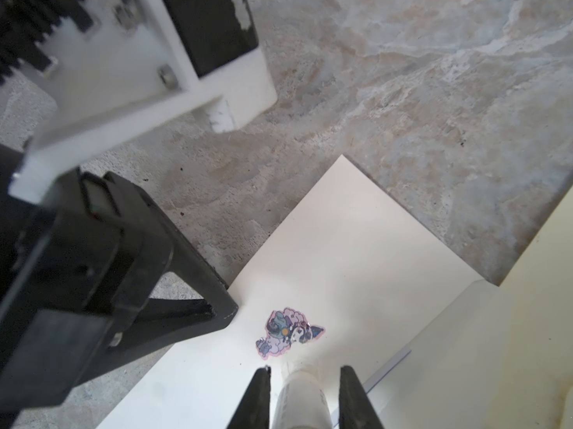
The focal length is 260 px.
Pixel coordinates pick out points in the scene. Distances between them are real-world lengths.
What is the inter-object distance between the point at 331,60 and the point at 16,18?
6.74 inches

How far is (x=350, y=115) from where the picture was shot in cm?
18.4

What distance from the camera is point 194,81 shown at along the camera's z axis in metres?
0.092

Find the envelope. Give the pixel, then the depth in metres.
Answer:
[342, 246], 0.162 metres

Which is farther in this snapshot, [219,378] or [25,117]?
[25,117]

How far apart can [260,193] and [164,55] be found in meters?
0.099

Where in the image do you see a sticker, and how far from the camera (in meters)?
(289, 334), 0.153 meters

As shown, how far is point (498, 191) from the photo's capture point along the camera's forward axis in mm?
155

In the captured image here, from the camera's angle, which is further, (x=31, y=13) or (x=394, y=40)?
(x=394, y=40)

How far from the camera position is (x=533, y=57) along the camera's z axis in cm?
17.3

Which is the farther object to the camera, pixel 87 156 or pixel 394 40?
pixel 394 40

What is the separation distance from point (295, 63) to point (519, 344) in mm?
220

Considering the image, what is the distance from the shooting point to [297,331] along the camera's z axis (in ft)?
0.502

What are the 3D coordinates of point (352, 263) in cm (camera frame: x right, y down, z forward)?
(4.1, 2.9, 15.8)

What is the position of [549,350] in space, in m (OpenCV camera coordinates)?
(0.140, 0.067, 0.128)

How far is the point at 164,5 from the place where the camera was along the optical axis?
82 mm

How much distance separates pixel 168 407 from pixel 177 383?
0.045 feet

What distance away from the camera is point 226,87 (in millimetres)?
100

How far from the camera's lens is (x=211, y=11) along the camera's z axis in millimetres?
91

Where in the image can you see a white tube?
[304,411]
